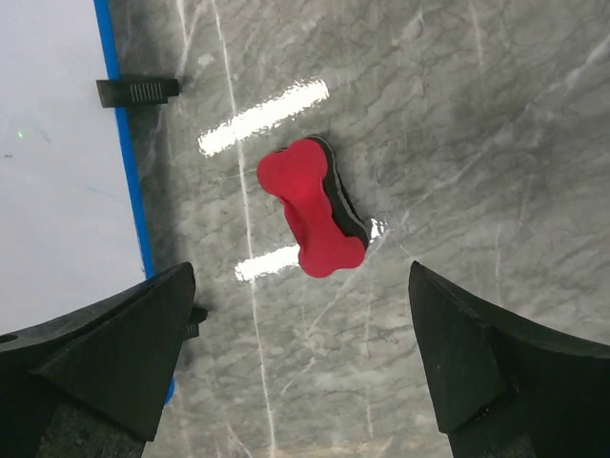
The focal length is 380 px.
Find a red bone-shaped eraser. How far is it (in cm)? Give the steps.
Pixel: (314, 204)
Edges: (286, 147), (345, 268)
Apparent size = sqrt((345 - 286)^2 + (268 - 147)^2) = 135 px
True size ≈ 6.9 cm
Depth = focal length * true size / apparent size = 380 * 6.9 / 135 = 19.4 cm
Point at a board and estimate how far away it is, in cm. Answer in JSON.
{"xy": [57, 154], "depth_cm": 18.7}
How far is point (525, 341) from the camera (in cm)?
7.7
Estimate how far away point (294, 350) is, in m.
0.254
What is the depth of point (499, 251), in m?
0.195
